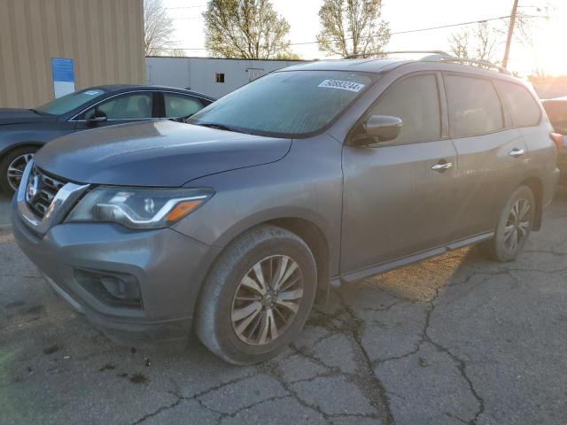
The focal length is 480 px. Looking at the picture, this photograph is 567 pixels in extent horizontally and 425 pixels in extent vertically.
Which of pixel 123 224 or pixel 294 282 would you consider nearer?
pixel 123 224

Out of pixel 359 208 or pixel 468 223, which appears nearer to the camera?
pixel 359 208

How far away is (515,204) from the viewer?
4.36 meters

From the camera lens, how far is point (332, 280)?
298 cm

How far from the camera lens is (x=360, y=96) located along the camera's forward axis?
10.0 ft

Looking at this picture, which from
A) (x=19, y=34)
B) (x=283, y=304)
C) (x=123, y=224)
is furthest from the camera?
(x=19, y=34)

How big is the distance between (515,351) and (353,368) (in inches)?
42.6

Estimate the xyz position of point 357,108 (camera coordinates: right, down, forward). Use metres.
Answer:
(0.46, -0.65, 3.00)

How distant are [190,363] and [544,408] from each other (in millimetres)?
1879

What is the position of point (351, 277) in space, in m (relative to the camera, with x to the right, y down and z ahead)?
(0.43, 0.41, 3.07)

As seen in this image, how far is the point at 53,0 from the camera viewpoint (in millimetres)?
10375

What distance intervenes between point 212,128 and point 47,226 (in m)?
1.23

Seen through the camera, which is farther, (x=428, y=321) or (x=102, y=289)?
(x=428, y=321)

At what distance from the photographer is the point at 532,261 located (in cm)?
472

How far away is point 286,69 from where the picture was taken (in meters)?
3.93

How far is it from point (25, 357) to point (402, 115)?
2.74 metres

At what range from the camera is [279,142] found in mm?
2736

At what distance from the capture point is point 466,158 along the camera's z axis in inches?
141

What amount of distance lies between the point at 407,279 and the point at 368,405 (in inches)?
71.8

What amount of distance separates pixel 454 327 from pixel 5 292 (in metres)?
3.17

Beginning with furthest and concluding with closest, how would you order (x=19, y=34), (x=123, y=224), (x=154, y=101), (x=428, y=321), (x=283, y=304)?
(x=19, y=34), (x=154, y=101), (x=428, y=321), (x=283, y=304), (x=123, y=224)

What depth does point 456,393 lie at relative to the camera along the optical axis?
8.38 ft

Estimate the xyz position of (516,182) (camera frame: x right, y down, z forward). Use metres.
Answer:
(2.02, -0.26, 4.20)
